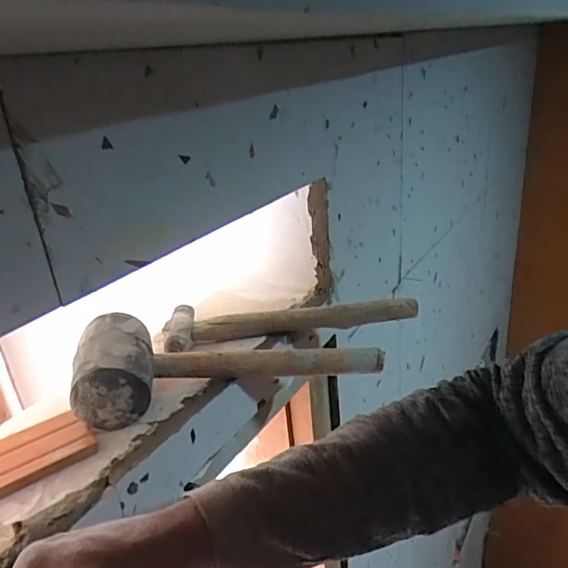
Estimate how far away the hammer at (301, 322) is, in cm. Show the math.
Edges: (163, 332), (414, 298)
Actual size parallel to the image plane ~ 29.1 cm
Apparent size = sqrt((414 - 163)**2 + (332 - 298)**2) = 253 px
Focal length ~ 510 px
Depth = focal length * actual size / apparent size = 510 * 29.1 / 253 = 58.7 cm
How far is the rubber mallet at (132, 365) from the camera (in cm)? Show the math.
Edges: (82, 332), (376, 372)
Actual size parallel to the image plane ~ 28.7 cm
Apparent size = sqrt((376 - 82)**2 + (372 - 332)**2) = 297 px
Depth = focal length * actual size / apparent size = 510 * 28.7 / 297 = 49.3 cm
